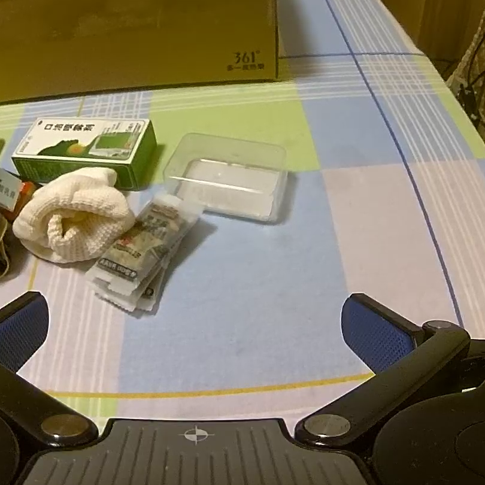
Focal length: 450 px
If one were laid flat on top of the other, which could completely hide the other from above, the white cloth @ (78, 214) or the cardboard box @ (161, 0)?

the cardboard box

To reach the white cloth @ (78, 214) from the image centre, should the gripper move towards or away from the image's left edge?

towards

If a lid made to fit the white cloth @ (78, 214) were put over the cardboard box @ (161, 0), would it be too small?

yes

